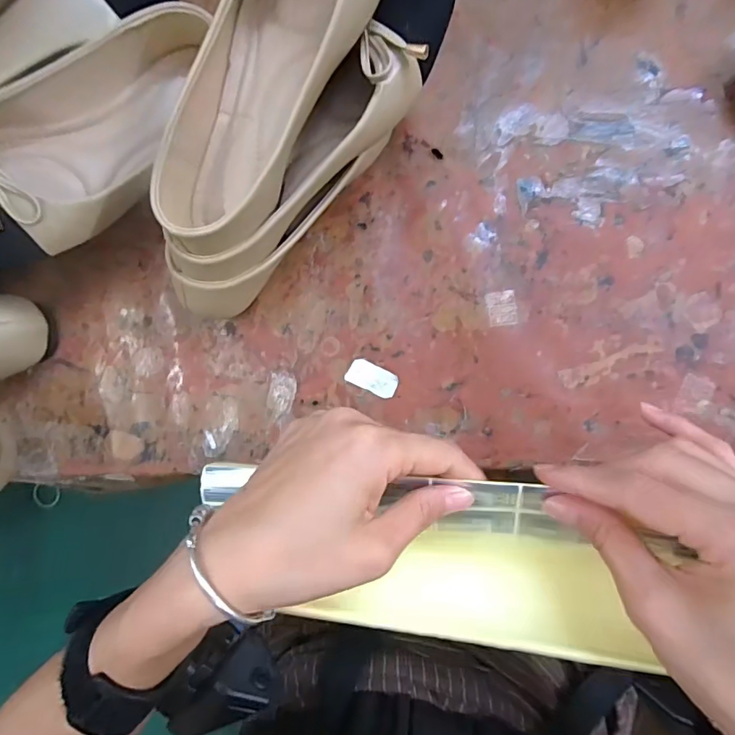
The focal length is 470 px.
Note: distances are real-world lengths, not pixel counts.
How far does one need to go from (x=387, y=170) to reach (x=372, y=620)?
316 millimetres

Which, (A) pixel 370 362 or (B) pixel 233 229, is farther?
(A) pixel 370 362

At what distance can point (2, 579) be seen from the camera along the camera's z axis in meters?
1.286

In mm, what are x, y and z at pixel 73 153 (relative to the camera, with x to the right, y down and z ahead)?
(-208, -151, 342)

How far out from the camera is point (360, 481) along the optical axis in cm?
19.0

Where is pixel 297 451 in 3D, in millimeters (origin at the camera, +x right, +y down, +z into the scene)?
(-31, 37, 210)

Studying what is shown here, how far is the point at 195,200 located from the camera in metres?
0.320

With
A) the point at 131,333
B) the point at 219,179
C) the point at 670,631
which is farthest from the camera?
the point at 131,333

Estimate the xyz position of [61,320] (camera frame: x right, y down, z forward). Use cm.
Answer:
(-25.5, -3.9, 40.0)

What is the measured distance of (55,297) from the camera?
1.315 feet

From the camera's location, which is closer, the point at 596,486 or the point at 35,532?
the point at 596,486

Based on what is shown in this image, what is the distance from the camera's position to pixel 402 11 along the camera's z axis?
277 mm

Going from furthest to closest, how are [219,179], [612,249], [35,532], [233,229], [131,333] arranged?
[35,532] → [131,333] → [612,249] → [219,179] → [233,229]

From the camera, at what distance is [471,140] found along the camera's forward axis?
0.368m

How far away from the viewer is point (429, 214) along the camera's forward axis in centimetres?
36.9

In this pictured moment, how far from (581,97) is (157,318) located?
0.375 metres

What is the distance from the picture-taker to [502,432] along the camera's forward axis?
0.360 meters

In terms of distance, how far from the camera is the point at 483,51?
0.370 meters

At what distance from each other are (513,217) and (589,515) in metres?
0.239

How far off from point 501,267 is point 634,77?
0.172m

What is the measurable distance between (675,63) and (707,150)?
7.0 centimetres

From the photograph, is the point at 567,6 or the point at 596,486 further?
the point at 567,6

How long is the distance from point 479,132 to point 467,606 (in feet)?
1.087
